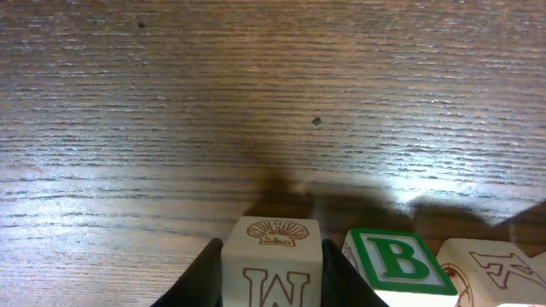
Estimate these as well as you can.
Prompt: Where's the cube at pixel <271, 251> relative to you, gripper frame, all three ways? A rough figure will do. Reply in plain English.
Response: 0 centimeters to the right, 1 centimeter up and 1 centimeter back from the fingertips.

